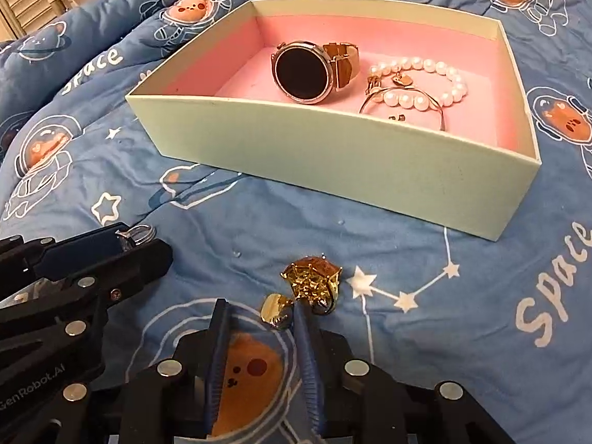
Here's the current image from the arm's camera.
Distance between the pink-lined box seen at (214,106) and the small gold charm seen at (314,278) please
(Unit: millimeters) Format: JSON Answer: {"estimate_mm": 85}
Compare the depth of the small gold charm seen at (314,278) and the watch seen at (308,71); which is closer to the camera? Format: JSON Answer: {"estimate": "small gold charm"}
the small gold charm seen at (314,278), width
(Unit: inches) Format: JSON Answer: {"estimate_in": 0.9}
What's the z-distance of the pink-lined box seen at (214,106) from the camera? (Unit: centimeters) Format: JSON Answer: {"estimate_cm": 13.3}
